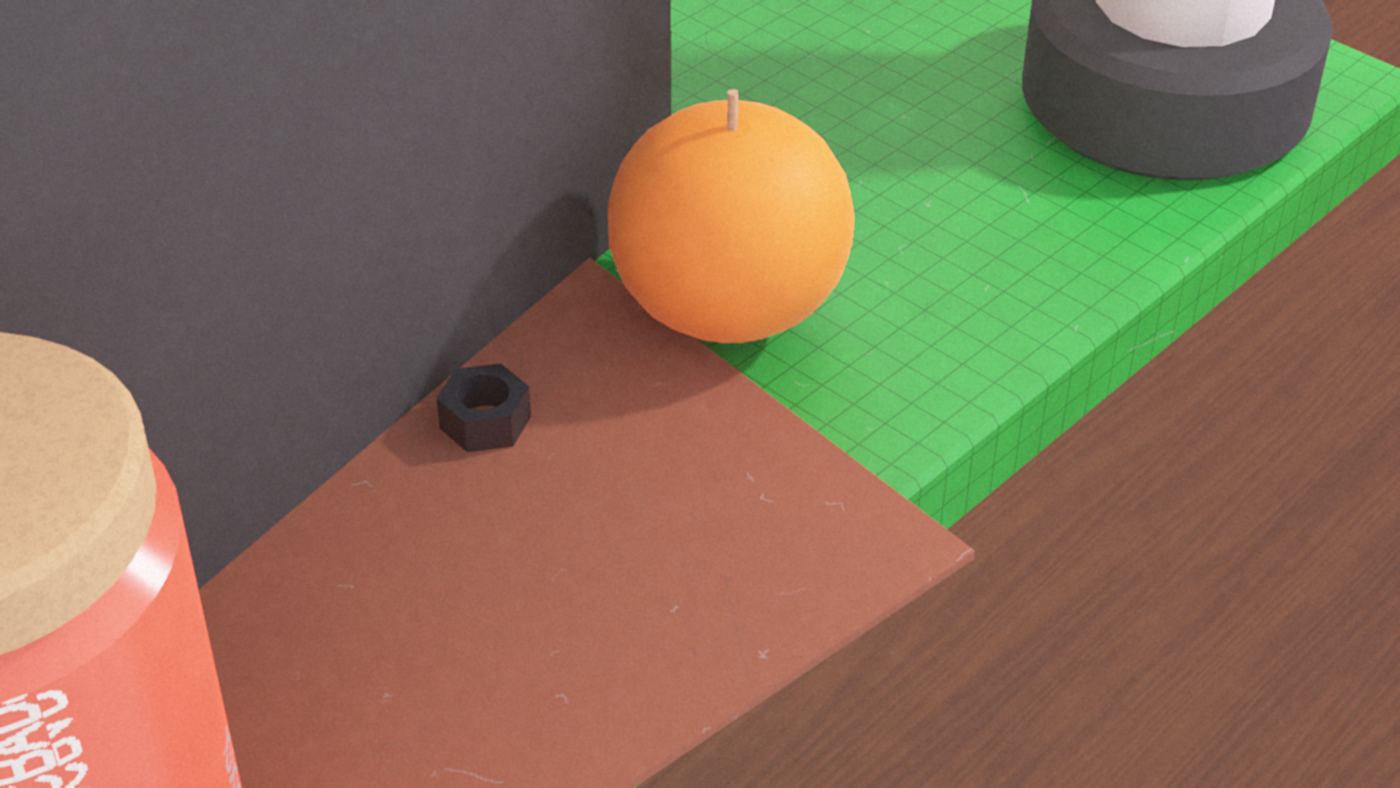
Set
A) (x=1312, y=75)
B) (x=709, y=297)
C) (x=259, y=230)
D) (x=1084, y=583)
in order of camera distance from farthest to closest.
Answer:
(x=1084, y=583), (x=1312, y=75), (x=709, y=297), (x=259, y=230)

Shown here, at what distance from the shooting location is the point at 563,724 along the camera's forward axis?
0.444 meters

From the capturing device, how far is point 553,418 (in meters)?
0.514

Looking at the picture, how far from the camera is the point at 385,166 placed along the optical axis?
46.9 cm

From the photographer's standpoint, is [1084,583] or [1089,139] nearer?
[1089,139]

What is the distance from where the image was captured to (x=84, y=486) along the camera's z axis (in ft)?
1.069

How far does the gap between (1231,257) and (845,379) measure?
0.126 meters

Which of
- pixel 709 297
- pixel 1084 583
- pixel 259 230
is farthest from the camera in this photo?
pixel 1084 583

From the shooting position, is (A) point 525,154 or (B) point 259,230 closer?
(B) point 259,230

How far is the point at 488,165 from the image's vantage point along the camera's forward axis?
1.652 ft

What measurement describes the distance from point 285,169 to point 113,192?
4.8cm

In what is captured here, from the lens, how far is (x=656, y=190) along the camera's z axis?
503mm

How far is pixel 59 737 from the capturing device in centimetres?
33.0

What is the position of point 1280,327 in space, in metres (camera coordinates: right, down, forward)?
(0.500, -0.057, 1.833)

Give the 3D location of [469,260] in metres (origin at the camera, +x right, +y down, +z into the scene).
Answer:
(-0.056, -0.032, 0.513)

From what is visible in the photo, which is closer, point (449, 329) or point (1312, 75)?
point (449, 329)

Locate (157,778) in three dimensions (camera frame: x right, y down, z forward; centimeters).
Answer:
(-9.0, 6.4, 35.3)

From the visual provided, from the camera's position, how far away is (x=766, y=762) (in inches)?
58.21

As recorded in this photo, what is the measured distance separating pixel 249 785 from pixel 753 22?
1.027 feet

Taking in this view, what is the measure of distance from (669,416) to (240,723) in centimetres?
13.0

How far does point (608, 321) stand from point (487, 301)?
0.033 meters

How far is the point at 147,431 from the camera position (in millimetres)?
435

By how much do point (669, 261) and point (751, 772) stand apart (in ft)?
3.324
